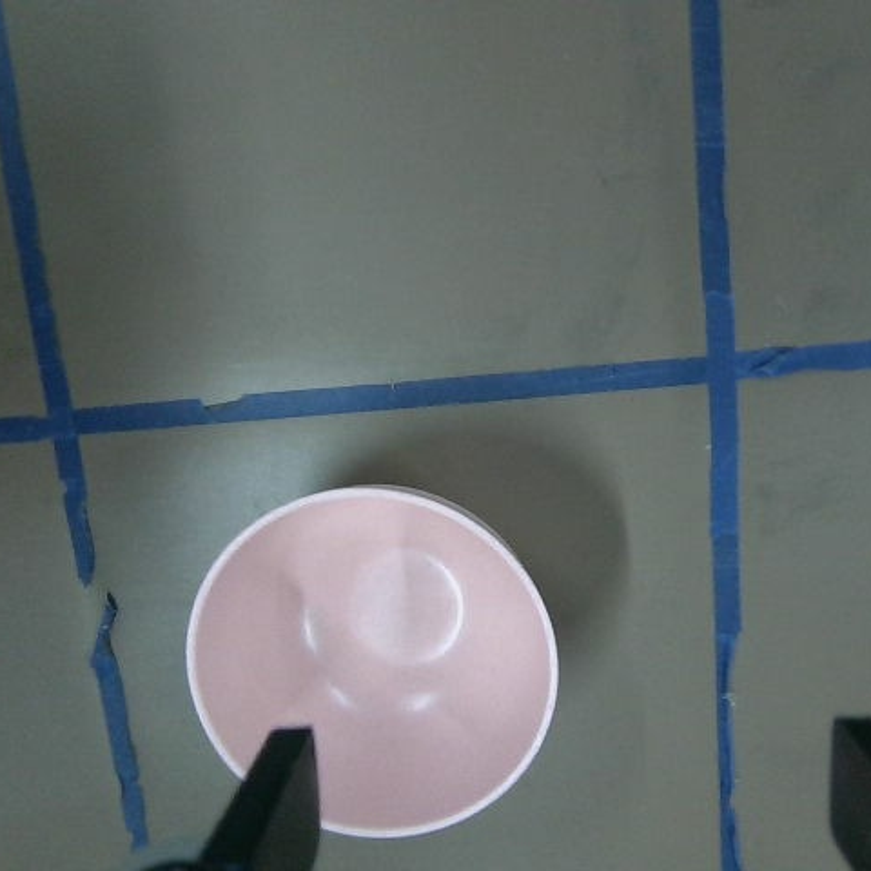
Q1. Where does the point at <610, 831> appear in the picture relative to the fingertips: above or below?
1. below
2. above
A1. 1

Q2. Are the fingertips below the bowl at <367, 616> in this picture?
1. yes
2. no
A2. 1

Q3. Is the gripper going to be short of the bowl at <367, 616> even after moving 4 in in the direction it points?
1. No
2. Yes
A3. 2

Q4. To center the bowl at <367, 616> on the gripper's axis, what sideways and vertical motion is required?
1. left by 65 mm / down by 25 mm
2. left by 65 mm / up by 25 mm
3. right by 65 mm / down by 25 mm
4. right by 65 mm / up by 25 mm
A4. 1

